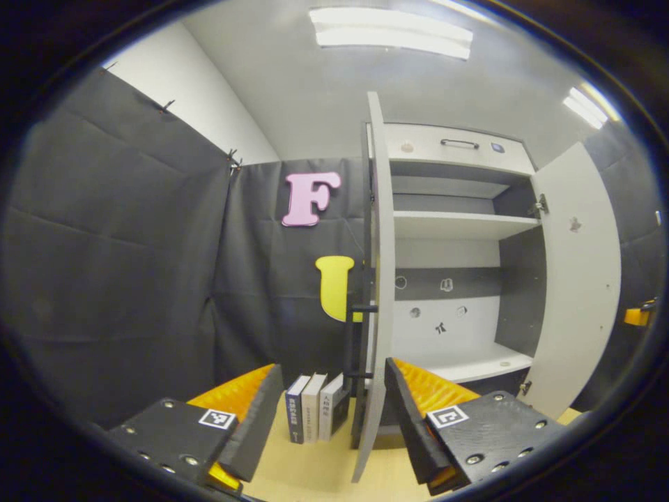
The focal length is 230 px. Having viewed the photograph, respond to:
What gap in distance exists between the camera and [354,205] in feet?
2.213

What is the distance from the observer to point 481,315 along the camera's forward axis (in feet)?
1.575

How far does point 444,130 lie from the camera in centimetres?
28.8

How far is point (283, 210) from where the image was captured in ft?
2.325

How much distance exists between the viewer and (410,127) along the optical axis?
0.952ft

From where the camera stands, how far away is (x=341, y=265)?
63.6cm

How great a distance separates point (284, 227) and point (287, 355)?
1.533 ft

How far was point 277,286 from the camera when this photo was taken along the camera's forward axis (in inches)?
26.09

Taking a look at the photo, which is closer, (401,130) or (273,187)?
(401,130)

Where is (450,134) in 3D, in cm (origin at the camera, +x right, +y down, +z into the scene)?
(19.2, -21.8, 28.4)

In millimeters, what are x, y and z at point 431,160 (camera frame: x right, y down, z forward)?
(141, -149, 276)

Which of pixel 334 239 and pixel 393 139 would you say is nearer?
pixel 393 139

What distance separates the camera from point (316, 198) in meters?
0.687

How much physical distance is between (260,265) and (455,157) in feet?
2.076

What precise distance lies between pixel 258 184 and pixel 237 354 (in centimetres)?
69.3

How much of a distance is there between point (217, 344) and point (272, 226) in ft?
1.740

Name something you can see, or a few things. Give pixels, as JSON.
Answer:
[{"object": "wooden counter", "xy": [318, 467]}, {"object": "shoe cabinet", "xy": [458, 230]}]
